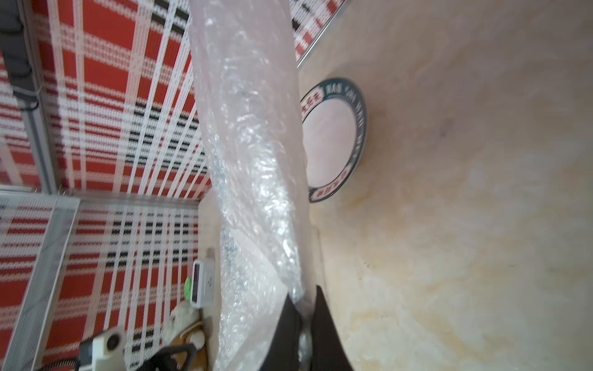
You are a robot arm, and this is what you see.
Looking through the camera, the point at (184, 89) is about 52.7 centimetres away.
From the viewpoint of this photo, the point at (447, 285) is 21.5 centimetres away.
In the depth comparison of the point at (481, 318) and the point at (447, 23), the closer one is the point at (481, 318).
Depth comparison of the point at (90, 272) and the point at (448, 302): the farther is the point at (90, 272).
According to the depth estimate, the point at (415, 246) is 24.3 centimetres from the camera.
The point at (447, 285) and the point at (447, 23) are 28.4 centimetres apart.
